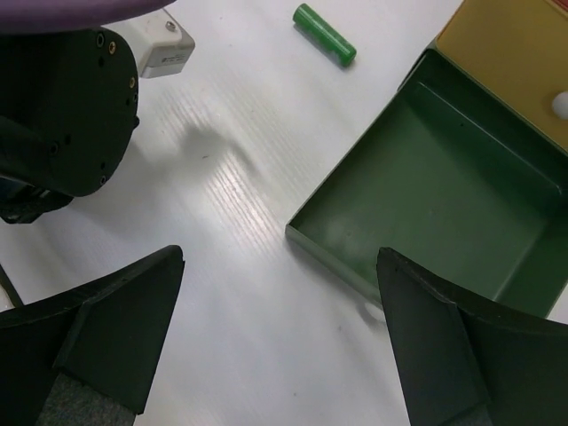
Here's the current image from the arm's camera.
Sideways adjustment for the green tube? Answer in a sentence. I'd say 0.9 inches to the right.
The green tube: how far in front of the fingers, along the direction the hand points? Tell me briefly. About 10.2 inches along the axis.
